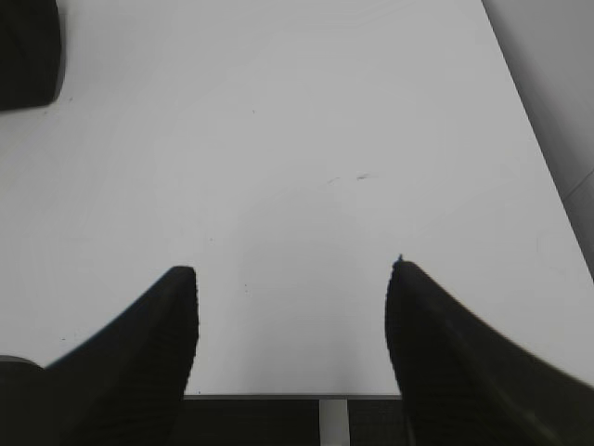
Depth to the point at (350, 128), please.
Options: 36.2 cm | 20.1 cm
36.2 cm

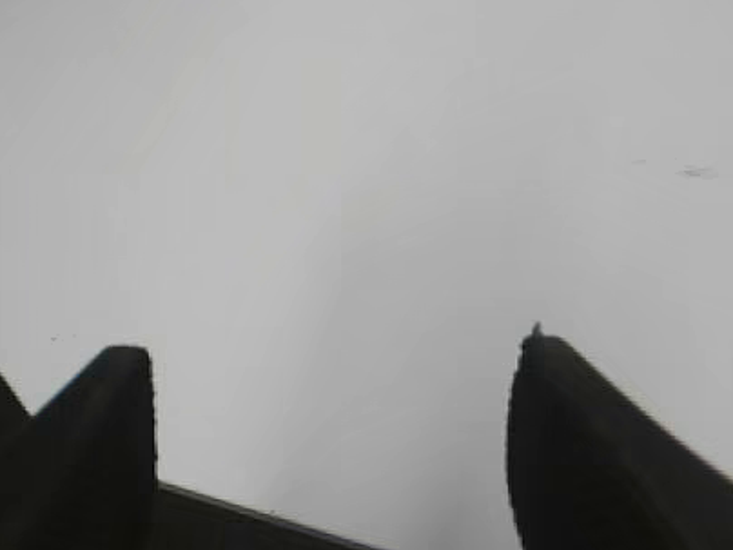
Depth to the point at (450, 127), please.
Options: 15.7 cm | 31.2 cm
31.2 cm

